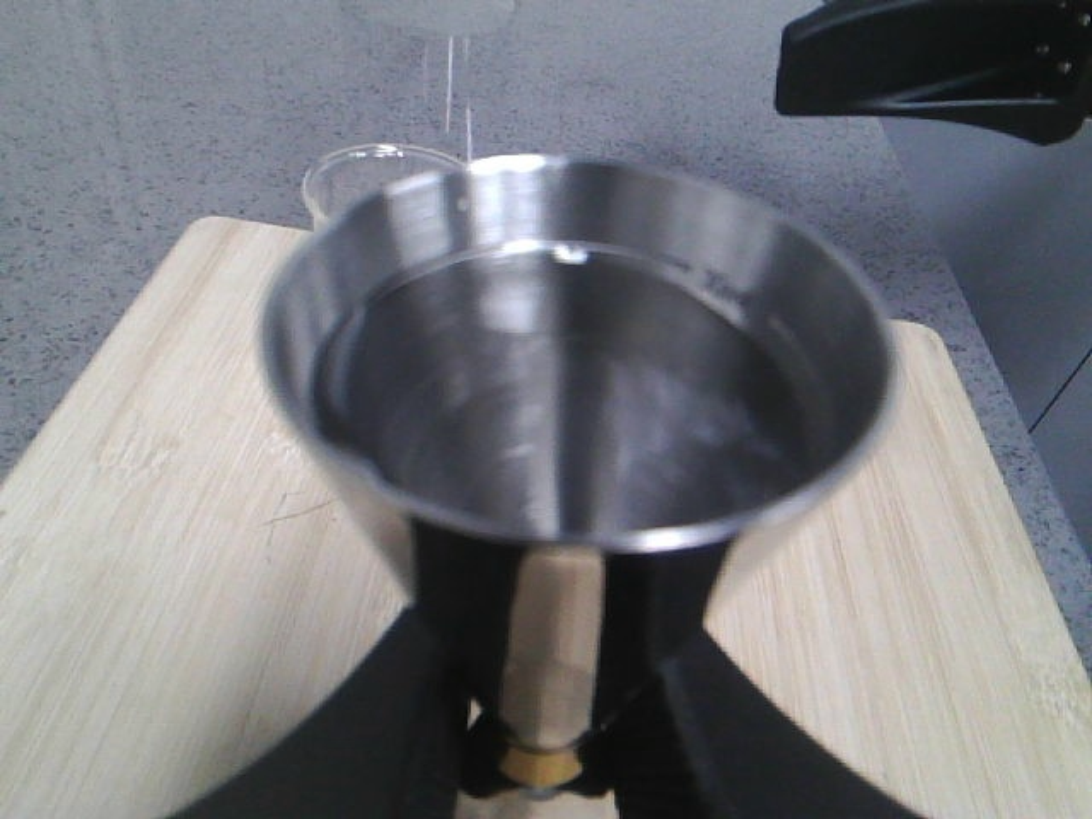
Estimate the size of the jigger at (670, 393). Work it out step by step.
Physical span: about 5.0 cm
Opposite edges: (367, 539), (872, 297)
Apparent span = sqrt((872 - 367)^2 + (539 - 297)^2) = 560 px
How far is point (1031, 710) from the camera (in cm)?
21.0
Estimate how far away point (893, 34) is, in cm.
19.9
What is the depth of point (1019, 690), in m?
0.214
